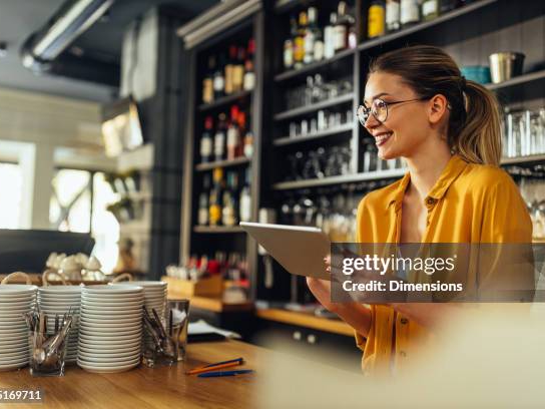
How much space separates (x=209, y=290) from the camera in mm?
3359

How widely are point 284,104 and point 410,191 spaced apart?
6.99ft

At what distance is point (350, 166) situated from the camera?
292 cm

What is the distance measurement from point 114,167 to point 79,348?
25.3ft

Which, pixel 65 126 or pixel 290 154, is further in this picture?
pixel 65 126

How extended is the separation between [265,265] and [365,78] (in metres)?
1.18

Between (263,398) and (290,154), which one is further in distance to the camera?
(290,154)

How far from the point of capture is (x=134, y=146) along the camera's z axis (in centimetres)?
472

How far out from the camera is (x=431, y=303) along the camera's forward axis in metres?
1.04

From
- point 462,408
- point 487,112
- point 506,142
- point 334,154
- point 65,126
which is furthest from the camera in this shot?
point 65,126

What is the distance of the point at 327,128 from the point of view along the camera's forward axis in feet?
9.82

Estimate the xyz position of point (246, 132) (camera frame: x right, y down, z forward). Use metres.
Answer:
(-0.17, -0.47, 3.71)

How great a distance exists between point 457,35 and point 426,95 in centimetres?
149

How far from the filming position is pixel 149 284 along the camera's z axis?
134cm

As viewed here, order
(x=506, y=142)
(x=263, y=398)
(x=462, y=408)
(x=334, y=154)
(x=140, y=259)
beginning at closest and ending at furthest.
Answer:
1. (x=462, y=408)
2. (x=263, y=398)
3. (x=506, y=142)
4. (x=334, y=154)
5. (x=140, y=259)

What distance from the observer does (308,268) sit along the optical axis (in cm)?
106

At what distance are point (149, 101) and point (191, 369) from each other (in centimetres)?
383

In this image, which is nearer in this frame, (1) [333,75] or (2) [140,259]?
(1) [333,75]

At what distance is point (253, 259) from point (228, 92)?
1.16 metres

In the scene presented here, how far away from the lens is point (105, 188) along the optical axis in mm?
8599

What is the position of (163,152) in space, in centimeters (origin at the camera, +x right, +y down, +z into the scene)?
(-89, -42, 467)

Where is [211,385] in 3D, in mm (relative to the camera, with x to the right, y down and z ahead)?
(-118, 352, 1110)

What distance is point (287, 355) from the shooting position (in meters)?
1.31
